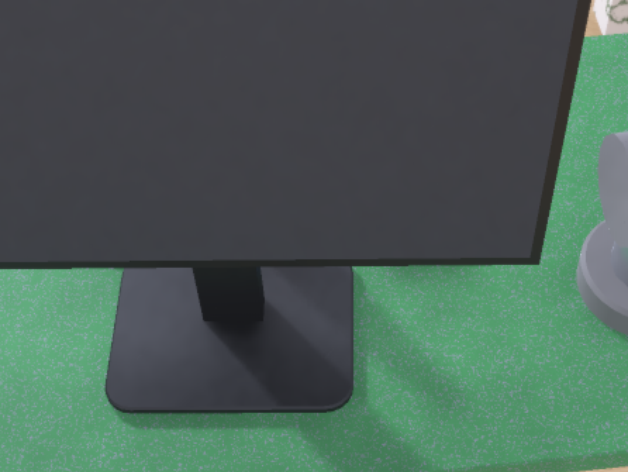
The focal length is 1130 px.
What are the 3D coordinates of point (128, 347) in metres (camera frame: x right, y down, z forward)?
(-0.167, 0.101, 1.027)

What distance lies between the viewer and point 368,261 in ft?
3.106

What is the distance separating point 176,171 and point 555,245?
0.413 metres

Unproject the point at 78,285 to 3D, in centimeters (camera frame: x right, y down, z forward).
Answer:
(-22.5, 4.7, 108.4)

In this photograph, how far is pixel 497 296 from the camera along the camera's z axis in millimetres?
1057

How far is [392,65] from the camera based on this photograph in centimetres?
76.8

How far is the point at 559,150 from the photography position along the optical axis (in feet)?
2.731

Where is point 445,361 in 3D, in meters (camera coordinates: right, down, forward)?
(0.118, 0.113, 1.016)

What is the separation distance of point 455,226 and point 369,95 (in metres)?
0.164

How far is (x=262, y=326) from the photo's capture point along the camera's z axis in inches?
40.76

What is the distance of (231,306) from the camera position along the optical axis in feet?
3.349

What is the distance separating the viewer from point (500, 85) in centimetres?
78.0

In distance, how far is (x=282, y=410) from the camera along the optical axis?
3.234 feet

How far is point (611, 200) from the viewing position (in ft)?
3.135

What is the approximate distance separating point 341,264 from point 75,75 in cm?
28.6
